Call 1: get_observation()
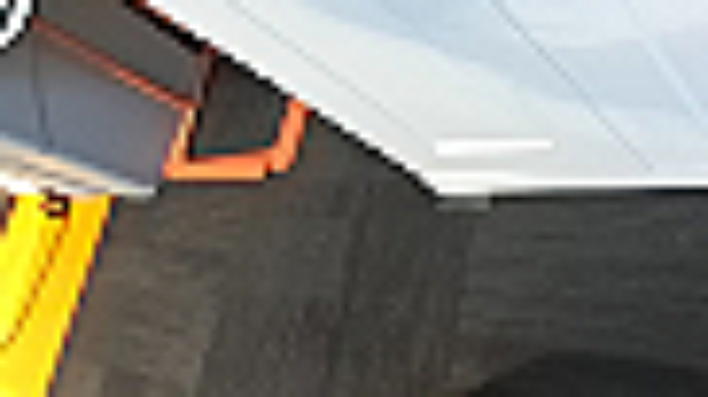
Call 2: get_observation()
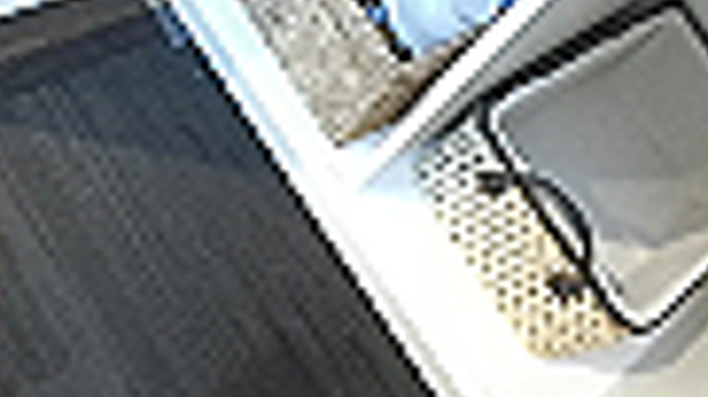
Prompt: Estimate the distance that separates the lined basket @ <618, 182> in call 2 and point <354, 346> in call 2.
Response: 0.41 metres.

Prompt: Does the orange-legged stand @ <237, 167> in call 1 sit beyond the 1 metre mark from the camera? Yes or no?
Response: Yes.

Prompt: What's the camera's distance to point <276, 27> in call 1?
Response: 0.80 metres.

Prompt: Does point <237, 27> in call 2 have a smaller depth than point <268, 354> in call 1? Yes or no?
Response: Yes.

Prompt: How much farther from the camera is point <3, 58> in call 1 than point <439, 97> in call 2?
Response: 0.85 metres.

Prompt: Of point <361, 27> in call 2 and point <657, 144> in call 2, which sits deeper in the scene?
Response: Point <657, 144> in call 2.

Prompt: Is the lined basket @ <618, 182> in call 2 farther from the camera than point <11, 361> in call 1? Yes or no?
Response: No.

